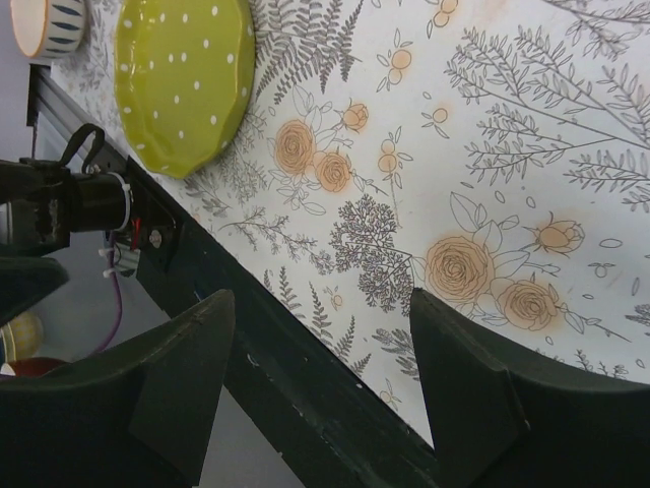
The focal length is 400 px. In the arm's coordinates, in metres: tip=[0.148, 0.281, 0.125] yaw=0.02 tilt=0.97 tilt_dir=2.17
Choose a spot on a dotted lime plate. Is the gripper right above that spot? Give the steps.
Dotted lime plate: at (184, 53)
Going straight down, the gripper lands at: (442, 264)
Error right in the picture ≈ -0.235 m
Error up in the picture ≈ 0.168 m
Picture right, in the arm's axes = (cos(yaw), sin(yaw)) = (cos(0.02), sin(0.02)) = (1.000, 0.020)
Picture up, in the arm's axes = (-sin(yaw), cos(yaw)) = (-0.020, 1.000)
Move = error right × picture right + error up × picture up = -0.235 × (1.000, 0.020) + 0.168 × (-0.020, 1.000) = (-0.238, 0.163) m
New position = tip + move = (0.148, 0.281) + (-0.238, 0.163) = (-0.090, 0.444) m
Distance to move = √((-0.238)² + 0.163²) = 0.288 m
Lined up (within 0.02 m)? 0.288 ≥ 0.02, so no
